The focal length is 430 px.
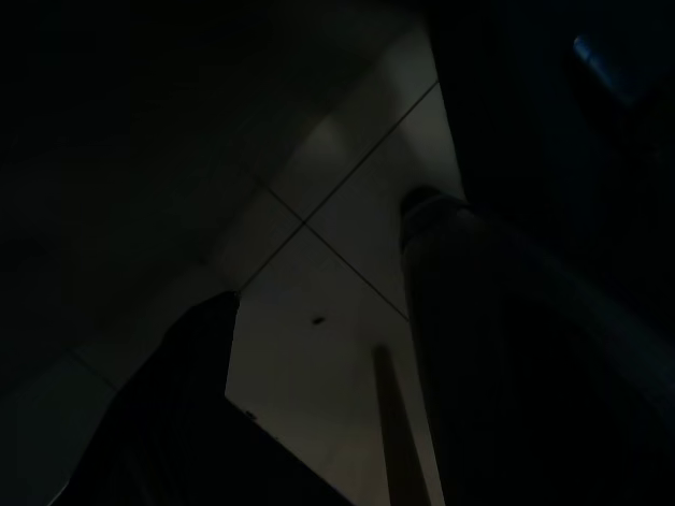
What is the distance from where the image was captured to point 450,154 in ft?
1.824

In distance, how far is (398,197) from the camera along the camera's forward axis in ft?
1.918

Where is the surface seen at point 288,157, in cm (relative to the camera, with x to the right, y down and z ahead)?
(-6.5, -12.7, 57.1)

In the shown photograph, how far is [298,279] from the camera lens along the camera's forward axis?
2.066 ft

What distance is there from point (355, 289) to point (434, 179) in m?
0.191

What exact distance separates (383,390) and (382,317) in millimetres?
114

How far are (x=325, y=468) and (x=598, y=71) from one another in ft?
2.233

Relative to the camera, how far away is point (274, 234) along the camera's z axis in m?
0.611

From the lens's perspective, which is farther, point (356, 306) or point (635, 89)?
point (356, 306)

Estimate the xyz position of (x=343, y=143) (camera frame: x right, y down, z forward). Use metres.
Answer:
(0.008, -0.143, 0.564)

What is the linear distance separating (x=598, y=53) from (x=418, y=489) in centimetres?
48.9

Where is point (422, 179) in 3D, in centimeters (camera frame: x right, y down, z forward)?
(11.4, -9.7, 57.3)

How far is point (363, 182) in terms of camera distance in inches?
22.90

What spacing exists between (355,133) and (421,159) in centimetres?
9.3

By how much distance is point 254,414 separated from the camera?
68.7cm

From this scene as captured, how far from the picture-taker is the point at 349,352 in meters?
0.652

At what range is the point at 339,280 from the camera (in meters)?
0.627

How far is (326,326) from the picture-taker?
2.116 ft

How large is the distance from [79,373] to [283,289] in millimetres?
336

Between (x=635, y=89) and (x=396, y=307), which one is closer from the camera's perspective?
(x=635, y=89)
